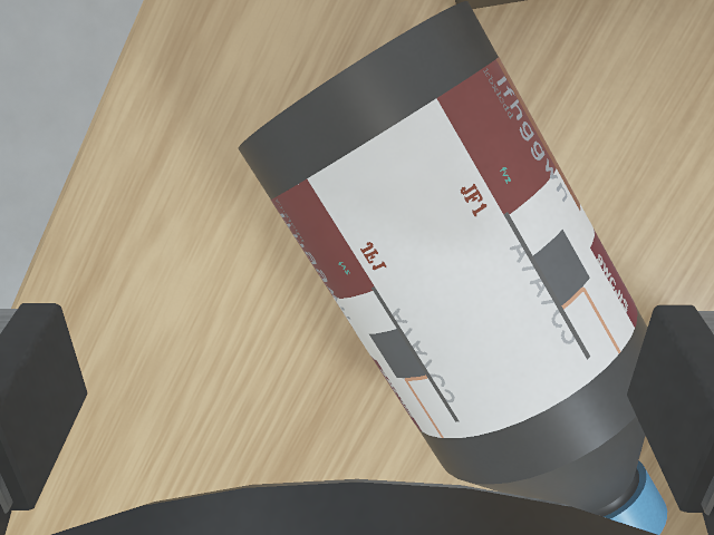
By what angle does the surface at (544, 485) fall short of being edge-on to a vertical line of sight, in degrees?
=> 49°
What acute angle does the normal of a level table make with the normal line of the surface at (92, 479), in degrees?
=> 0°
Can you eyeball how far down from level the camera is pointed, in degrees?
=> 79°
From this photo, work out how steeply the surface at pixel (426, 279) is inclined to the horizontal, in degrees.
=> 18°
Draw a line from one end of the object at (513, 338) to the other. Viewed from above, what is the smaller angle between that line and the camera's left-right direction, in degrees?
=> 58°
